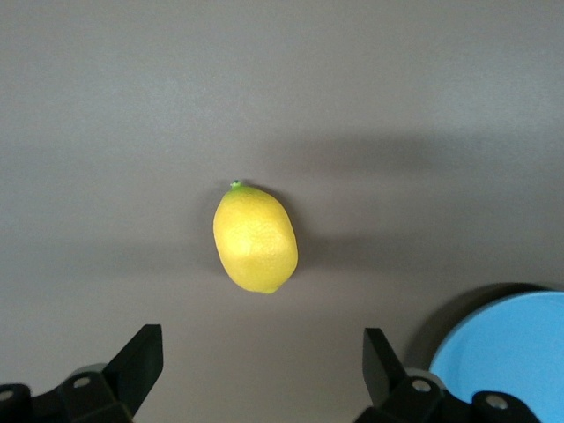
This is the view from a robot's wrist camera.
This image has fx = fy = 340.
The physical length of the fruit comes to roughly 9.4 cm.
A grasp on the fruit requires a jaw opening of about 6.0 cm.
As far as I can tell, the fruit is 25.0 cm from the camera.
